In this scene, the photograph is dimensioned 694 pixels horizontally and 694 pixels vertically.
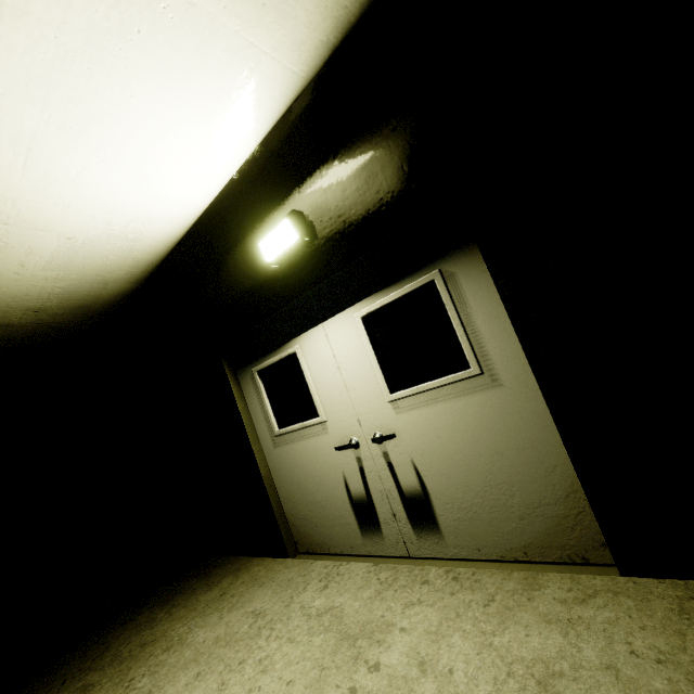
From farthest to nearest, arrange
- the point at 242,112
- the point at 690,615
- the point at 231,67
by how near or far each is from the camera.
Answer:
the point at 242,112
the point at 231,67
the point at 690,615

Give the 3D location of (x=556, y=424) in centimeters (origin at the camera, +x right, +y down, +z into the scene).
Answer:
(123, 46, 204)

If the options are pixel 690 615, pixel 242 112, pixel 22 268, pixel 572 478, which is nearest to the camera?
pixel 690 615

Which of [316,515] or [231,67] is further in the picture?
[316,515]

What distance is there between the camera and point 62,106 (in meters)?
1.87

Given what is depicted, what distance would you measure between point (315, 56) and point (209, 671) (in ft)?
13.7

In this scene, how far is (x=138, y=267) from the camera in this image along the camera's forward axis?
3.68m

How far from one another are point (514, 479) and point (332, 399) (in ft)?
5.24

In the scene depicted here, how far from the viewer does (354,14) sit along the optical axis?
1963 millimetres

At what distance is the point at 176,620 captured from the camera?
3.38 m

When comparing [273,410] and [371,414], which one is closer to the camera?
[371,414]

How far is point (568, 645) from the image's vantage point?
1.68 m

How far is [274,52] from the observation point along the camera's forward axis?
2.00 metres

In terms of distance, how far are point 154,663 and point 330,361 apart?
2838mm

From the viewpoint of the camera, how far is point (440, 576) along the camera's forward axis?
8.36 feet

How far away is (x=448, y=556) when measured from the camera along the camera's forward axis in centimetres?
274

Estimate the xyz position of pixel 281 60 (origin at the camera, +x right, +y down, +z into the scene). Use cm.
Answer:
(-39, -170, 206)

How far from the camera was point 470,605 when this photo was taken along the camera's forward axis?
7.10 ft

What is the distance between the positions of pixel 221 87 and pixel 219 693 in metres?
3.79

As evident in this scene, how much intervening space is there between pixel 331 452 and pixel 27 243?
3.06 meters

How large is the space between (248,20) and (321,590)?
3945mm

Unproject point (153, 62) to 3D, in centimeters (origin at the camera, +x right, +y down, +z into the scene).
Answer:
(-101, -149, 182)

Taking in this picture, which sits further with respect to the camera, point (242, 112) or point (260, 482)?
point (260, 482)
